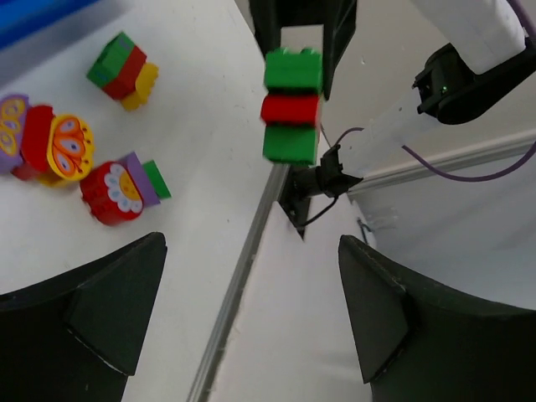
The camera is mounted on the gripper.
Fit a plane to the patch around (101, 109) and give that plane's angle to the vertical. 90°
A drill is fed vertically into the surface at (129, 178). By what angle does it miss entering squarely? 0°
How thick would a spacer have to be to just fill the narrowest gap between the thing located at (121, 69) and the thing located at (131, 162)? 0.069 m
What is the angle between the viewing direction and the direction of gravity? 60°
